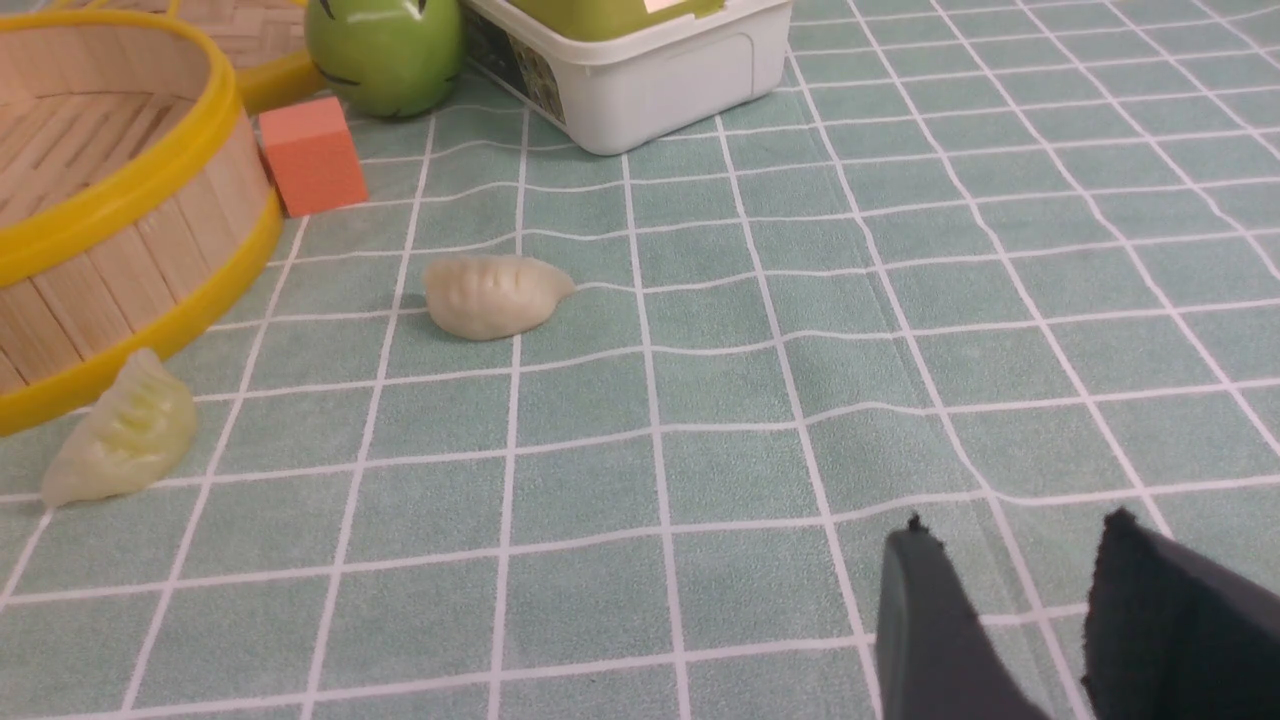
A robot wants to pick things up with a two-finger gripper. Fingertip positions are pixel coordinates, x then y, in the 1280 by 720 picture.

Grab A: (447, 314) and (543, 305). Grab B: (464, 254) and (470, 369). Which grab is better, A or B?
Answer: B

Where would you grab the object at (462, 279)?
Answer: [[408, 281], [568, 325]]

